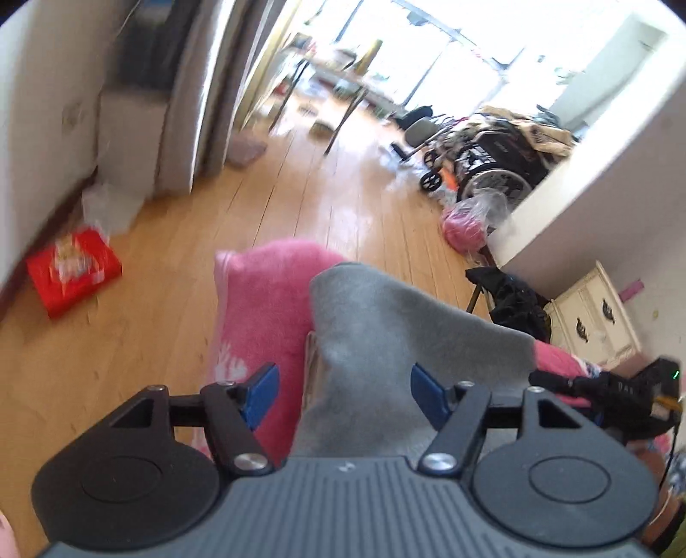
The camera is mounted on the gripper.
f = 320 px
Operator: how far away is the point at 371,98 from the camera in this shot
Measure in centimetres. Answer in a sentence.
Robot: Looking through the camera, the point at 371,98 is about 240.9 centimetres away.
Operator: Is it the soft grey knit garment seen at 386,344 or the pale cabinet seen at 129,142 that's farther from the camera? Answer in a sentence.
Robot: Checking the soft grey knit garment seen at 386,344 against the pale cabinet seen at 129,142, the farther from the camera turns out to be the pale cabinet.
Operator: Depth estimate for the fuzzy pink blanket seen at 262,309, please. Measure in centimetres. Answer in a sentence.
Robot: The fuzzy pink blanket seen at 262,309 has a depth from the camera of 29.5 centimetres.
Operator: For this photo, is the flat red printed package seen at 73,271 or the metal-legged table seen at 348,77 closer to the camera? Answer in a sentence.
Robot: In the depth comparison of the flat red printed package seen at 73,271 and the metal-legged table seen at 348,77, the closer one is the flat red printed package.
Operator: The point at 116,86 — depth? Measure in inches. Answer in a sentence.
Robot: The z-distance from the camera to the point at 116,86 is 22.8 inches.
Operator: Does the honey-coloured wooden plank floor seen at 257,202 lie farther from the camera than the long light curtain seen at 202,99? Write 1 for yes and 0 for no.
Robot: 1
